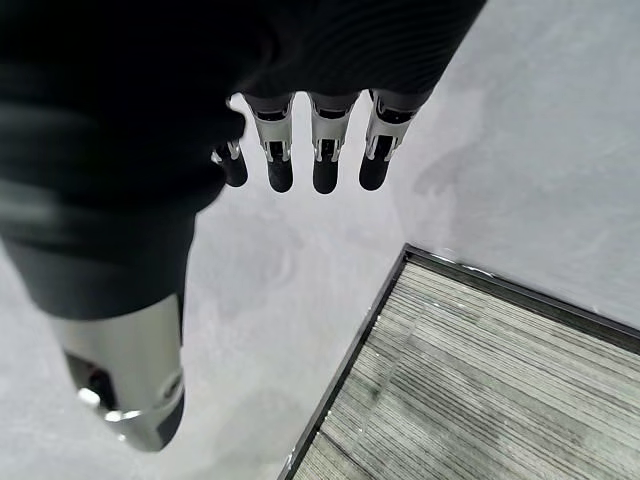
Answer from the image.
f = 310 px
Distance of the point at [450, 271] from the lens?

About 0.596 metres.

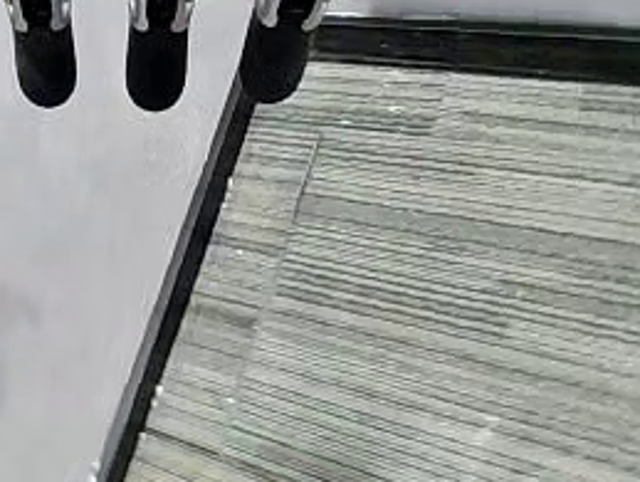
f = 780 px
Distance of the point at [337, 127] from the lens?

About 0.723 metres.

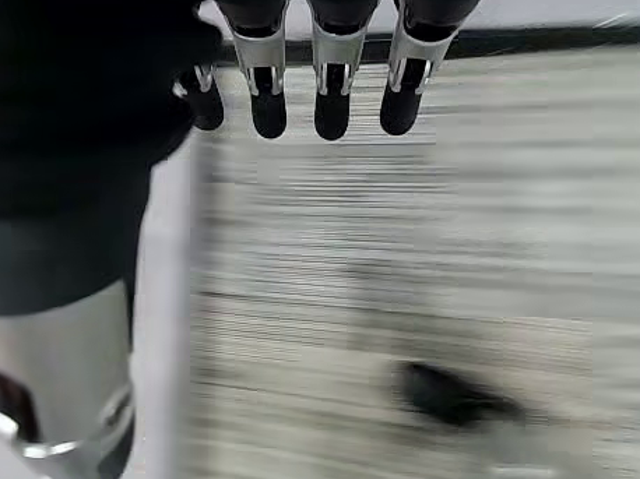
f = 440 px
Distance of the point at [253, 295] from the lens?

About 0.670 metres.

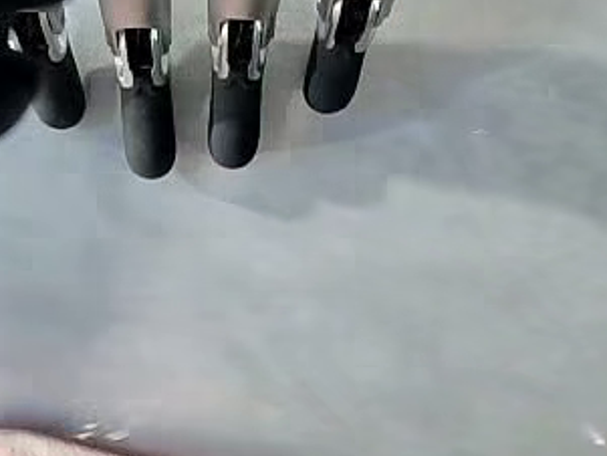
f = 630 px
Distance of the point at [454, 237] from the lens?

About 0.225 metres.

